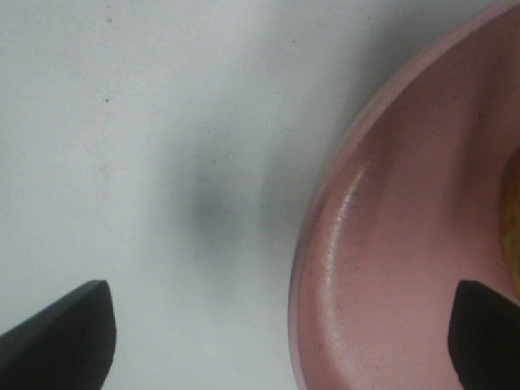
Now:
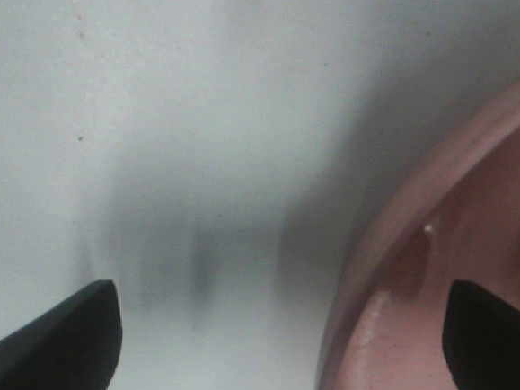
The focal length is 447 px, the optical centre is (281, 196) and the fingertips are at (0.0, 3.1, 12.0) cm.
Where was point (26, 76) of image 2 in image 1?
[66, 52]
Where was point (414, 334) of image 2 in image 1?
[371, 258]
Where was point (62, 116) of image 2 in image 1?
[93, 82]
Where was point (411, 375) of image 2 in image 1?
[371, 295]
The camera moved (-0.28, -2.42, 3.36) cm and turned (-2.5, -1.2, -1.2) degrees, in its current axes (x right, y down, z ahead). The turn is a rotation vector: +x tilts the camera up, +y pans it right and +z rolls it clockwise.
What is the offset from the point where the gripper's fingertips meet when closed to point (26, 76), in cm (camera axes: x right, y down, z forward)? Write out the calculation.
Same point in image 1: (66, 52)
Lens distortion: small
Corrected for the turn = (66, 52) rotated by (2.5, 1.2, 1.2) degrees = (77, 27)
Disparity in x = 77 - 26 = 51 px
Pixels from centre = 77 - 281 = -204 px
Depth = (focal length · move right - pixels from centre · move ahead) / disparity = (447 · (-0.28) - (-204) · 3.36) / 51 = (-125.16 - (-685.44)) / 51 = 560.28 / 51 = 11.0 cm
Right of the camera = (x - centre x) · depth / focal length = (26 - 281) · 11.0 / 447 = -6.3 cm
Down from the camera = (y - centre y) · depth / focal length = (76 - 196) · 11.0 / 447 = -3.0 cm
Offset = (right, down, depth) - fingertips = (-6.3, -3.0, 11.0) - (0.0, 3.1, 12.0) = (-6.3, -6.1, -1.0) cm
Is that point where the fingertips would close? no
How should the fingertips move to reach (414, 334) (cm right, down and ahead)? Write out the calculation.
Same point in image 1: (371, 258)
Lens distortion: small
Corrected for the turn = (371, 258) rotated by (2.5, 1.2, 1.2) degrees = (379, 240)
Disparity in y = 240 - 334 = -94 px
Pixels from centre = 240 - 196 = 44 px
Depth = (focal length · move down - pixels from centre · move ahead) / disparity = (447 · (-2.42) - 44 · 3.36) / (-94) = (-1081.74 - 147.84) / (-94) = -1229.58 / (-94) = 13.1 cm
Right of the camera = (x - centre x) · depth / focal length = (414 - 281) · 13.1 / 447 = 3.9 cm
Down from the camera = (y - centre y) · depth / focal length = (334 - 196) · 13.1 / 447 = 4.0 cm
Offset = (right, down, depth) - fingertips = (3.9, 4.0, 13.1) - (0.0, 3.1, 12.0) = (3.9, 0.9, 1.1) cm
Is that point where the fingertips would close? maybe
